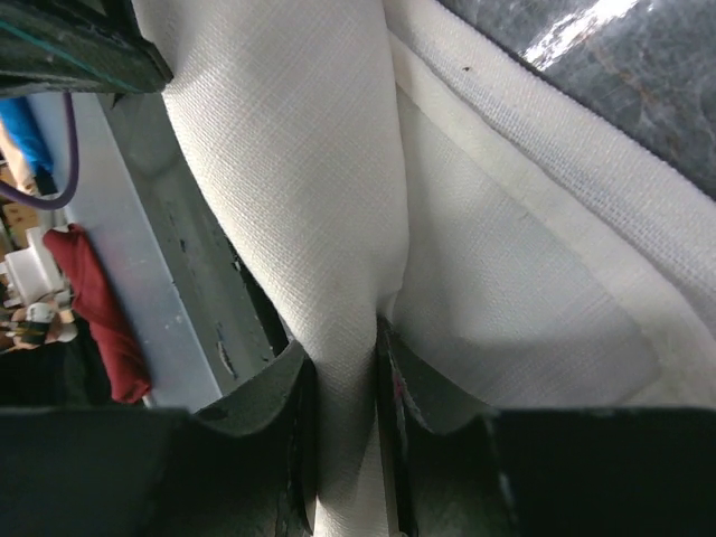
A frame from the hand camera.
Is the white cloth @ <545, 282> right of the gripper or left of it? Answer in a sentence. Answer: Relative to the gripper, the white cloth @ <545, 282> is on the right.
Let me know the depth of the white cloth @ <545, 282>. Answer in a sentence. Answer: The white cloth @ <545, 282> is at a depth of 10.2 centimetres.
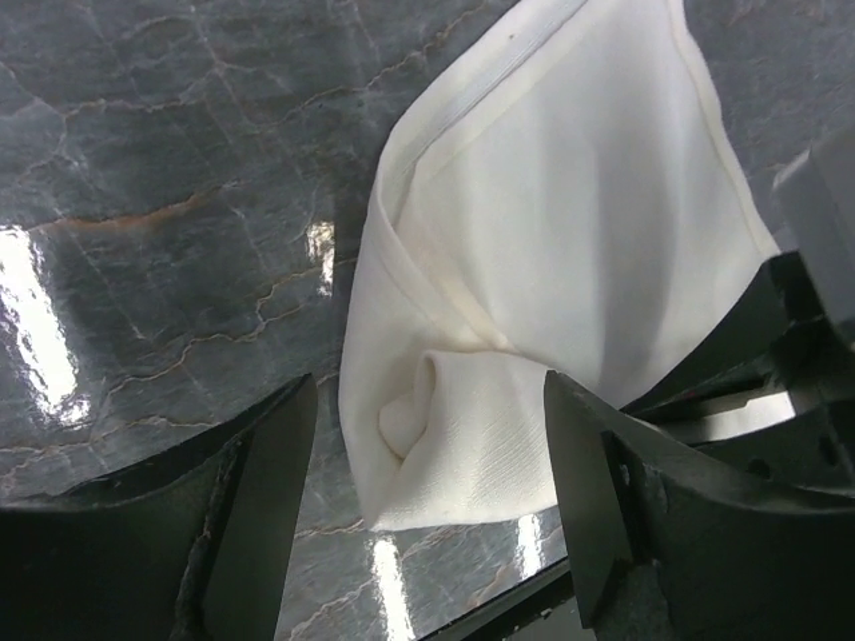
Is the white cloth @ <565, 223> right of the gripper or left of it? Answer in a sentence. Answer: Relative to the gripper, the white cloth @ <565, 223> is on the right.
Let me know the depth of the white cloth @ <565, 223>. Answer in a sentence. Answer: The white cloth @ <565, 223> is at a depth of 21.3 centimetres.
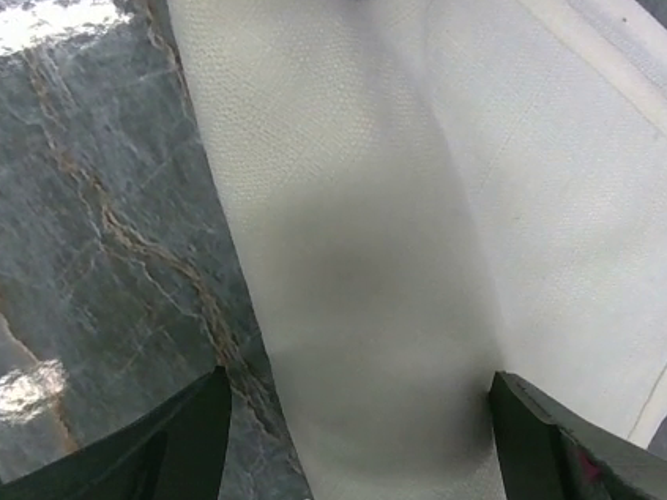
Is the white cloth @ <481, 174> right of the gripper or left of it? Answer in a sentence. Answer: Relative to the gripper, the white cloth @ <481, 174> is on the right.
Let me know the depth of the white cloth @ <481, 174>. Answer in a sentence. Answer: The white cloth @ <481, 174> is at a depth of 16.8 centimetres.
